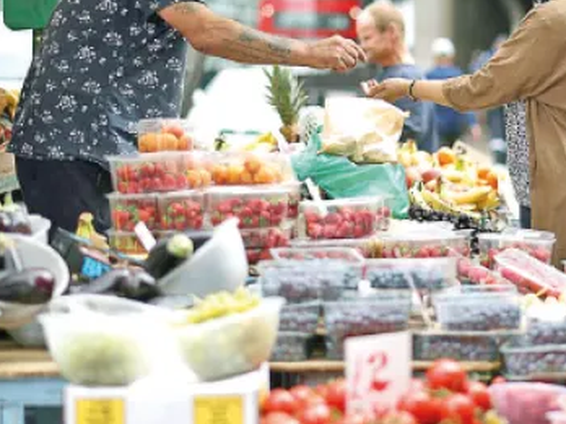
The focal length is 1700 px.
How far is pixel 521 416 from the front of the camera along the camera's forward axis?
13.8 ft

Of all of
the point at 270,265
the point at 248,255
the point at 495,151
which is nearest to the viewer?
the point at 270,265

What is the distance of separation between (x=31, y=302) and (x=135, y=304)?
0.27 metres

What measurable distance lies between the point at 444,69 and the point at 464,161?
806cm

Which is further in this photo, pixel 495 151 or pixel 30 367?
pixel 495 151

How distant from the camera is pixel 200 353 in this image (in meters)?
3.91

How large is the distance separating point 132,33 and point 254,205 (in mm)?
1295

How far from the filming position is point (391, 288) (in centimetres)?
477

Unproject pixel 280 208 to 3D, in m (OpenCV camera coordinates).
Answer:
(-0.01, -0.01, 5.57)

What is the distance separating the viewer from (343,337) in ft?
14.5

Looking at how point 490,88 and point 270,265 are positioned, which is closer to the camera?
point 270,265

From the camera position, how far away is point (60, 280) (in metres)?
4.42

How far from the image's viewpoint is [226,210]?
18.0 feet

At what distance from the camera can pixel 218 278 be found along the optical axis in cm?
460

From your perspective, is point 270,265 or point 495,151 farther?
point 495,151

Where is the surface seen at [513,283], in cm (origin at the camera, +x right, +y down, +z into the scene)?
(70, 22, 515)

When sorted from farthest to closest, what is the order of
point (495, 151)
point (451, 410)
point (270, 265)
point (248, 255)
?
point (495, 151) > point (248, 255) > point (270, 265) > point (451, 410)

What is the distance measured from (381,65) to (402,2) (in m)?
31.7

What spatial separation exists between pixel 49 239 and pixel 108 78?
38.7 inches

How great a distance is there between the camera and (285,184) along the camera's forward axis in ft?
18.7

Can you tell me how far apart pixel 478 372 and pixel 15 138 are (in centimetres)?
285

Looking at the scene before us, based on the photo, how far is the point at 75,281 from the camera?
474cm

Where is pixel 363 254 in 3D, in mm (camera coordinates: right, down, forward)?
(253, 133, 5361)
